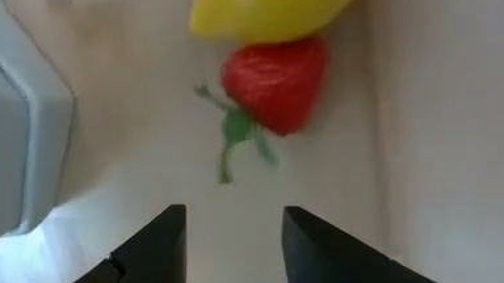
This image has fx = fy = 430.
The distance from the fingertips to the small red strawberry located at x=273, y=72 is six centimetres.
